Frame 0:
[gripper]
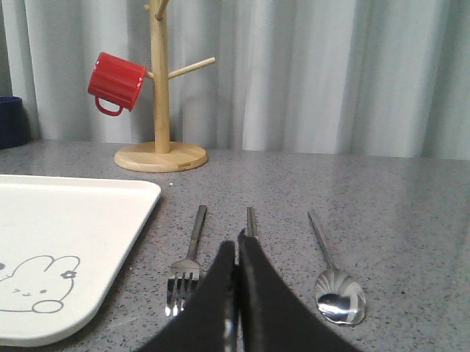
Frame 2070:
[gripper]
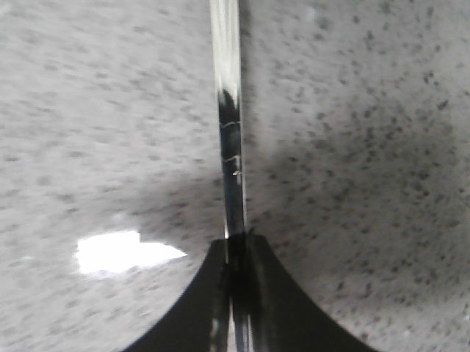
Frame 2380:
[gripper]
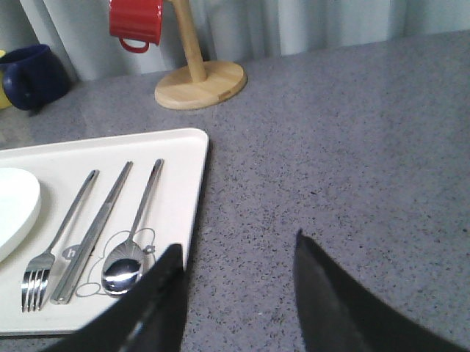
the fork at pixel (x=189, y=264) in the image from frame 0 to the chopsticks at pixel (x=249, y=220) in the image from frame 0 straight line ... 12 cm
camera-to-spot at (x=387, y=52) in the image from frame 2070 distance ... 12 cm
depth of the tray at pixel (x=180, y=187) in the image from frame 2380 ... 39 cm
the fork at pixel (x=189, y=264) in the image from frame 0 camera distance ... 29 cm
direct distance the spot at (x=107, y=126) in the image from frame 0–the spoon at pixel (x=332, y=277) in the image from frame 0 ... 53 cm
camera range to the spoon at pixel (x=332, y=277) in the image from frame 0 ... 30 cm
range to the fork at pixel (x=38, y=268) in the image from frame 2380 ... 31 cm
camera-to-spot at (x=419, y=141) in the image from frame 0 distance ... 66 cm
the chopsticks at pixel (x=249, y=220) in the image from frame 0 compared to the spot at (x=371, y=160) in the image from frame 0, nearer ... the chopsticks at pixel (x=249, y=220) in the image from frame 0
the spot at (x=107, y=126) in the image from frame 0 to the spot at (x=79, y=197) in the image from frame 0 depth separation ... 26 cm
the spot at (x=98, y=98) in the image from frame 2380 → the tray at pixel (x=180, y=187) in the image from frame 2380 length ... 31 cm
